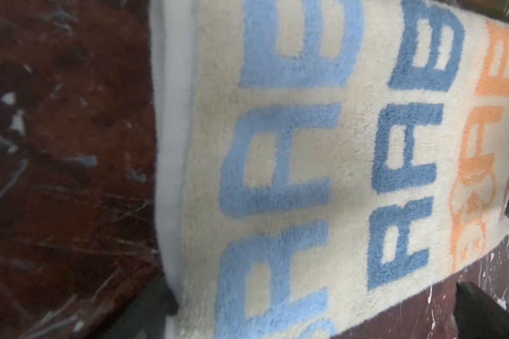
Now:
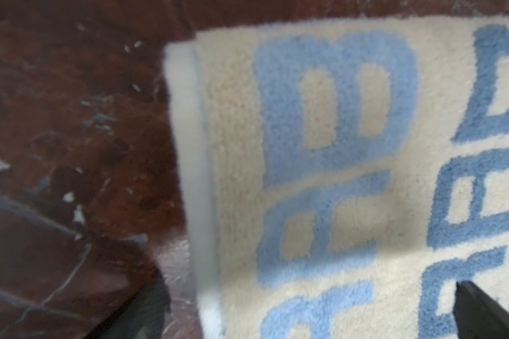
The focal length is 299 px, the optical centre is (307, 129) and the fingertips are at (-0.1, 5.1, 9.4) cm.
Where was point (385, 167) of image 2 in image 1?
[337, 99]
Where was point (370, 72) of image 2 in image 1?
[329, 1]
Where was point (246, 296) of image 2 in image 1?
[207, 222]
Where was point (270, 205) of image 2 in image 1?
[242, 110]
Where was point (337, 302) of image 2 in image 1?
[296, 241]
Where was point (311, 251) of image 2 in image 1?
[273, 180]
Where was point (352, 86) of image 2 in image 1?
[315, 7]
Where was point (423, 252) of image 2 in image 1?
[369, 194]
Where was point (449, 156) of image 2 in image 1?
[386, 101]
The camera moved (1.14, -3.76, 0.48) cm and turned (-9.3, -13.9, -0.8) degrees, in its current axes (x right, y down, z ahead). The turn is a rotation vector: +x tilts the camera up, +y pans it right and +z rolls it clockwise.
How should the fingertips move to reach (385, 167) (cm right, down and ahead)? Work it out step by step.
Same point in image 1: (337, 99)
Lens distortion: small
Corrected for the turn = (337, 99) rotated by (9.3, 13.9, 0.8) degrees = (417, 46)
Shift in y = 46 - 167 = -121 px
Pixels from centre = 46 - 129 = -83 px
Depth = (focal length · move down - pixels from centre · move ahead) / shift = (299 · (-3.76) - (-83) · 0.48) / (-121) = (-1124.24 - (-39.84)) / (-121) = -1084.4 / (-121) = 9.0 cm
Right of the camera = (x - centre x) · depth / focal length = (385 - 307) · 9.0 / 299 = 2.3 cm
Down from the camera = (y - centre y) · depth / focal length = (167 - 129) · 9.0 / 299 = 1.1 cm
Offset = (right, down, depth) - fingertips = (2.3, 1.1, 9.0) - (-0.1, 5.1, 9.4) = (2.4, -4.0, -0.4) cm
Is that point where the fingertips would close? no
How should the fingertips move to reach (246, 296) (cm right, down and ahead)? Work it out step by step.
Same point in image 1: (207, 222)
Lens distortion: small
Corrected for the turn = (207, 222) rotated by (9.3, 13.9, 0.8) degrees = (284, 167)
Shift in y = 167 - 296 = -129 px
Pixels from centre = 167 - 129 = 38 px
Depth = (focal length · move down - pixels from centre · move ahead) / shift = (299 · (-3.76) - 38 · 0.48) / (-129) = (-1124.24 - 18.24) / (-129) = -1142.48 / (-129) = 8.9 cm
Right of the camera ≈ -1.8 cm
Down from the camera ≈ 4.6 cm
Offset = (right, down, depth) - fingertips = (-1.8, 4.6, 8.9) - (-0.1, 5.1, 9.4) = (-1.7, -0.5, -0.5) cm
Is that point where the fingertips would close? yes
